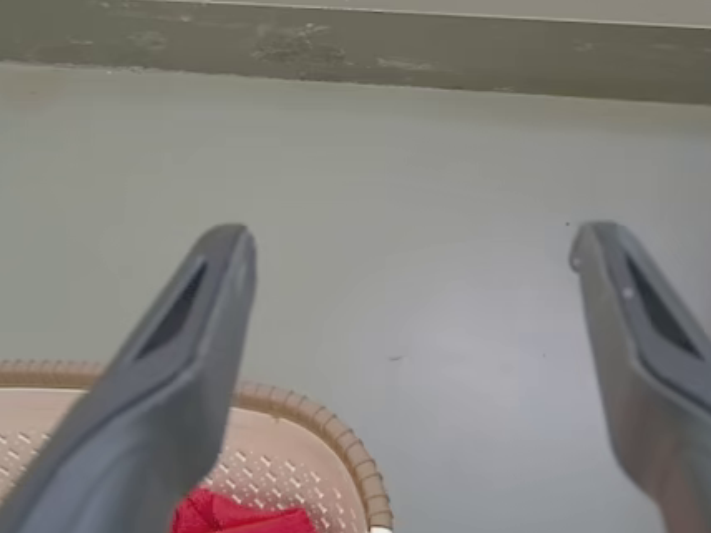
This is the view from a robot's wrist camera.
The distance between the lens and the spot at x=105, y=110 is 68 cm.
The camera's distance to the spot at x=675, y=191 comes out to 56 cm.
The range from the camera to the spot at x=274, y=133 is 64 cm.
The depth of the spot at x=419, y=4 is 61 cm.
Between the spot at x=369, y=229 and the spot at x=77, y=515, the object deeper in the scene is the spot at x=369, y=229.
